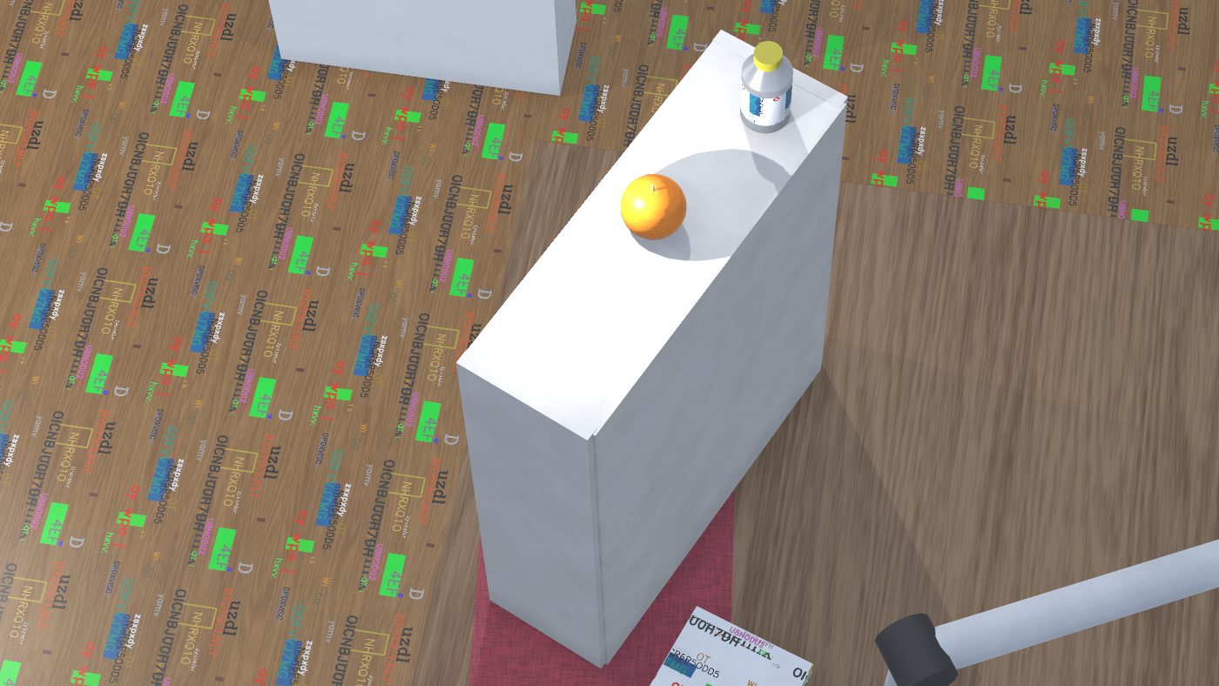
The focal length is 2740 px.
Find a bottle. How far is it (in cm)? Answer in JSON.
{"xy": [766, 89], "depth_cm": 287.2}
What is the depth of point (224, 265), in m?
4.493
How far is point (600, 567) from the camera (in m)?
3.044
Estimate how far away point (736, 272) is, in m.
2.912
